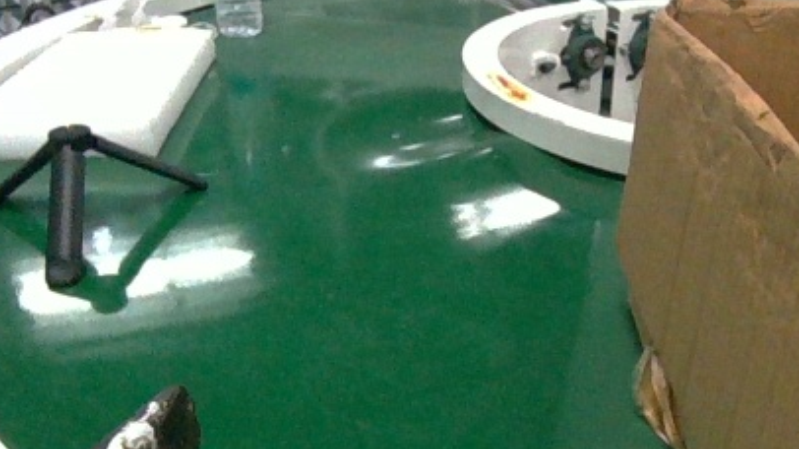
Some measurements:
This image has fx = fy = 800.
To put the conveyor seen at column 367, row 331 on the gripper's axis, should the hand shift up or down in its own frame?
down
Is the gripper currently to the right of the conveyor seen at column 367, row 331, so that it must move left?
yes
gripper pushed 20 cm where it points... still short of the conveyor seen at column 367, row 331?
yes
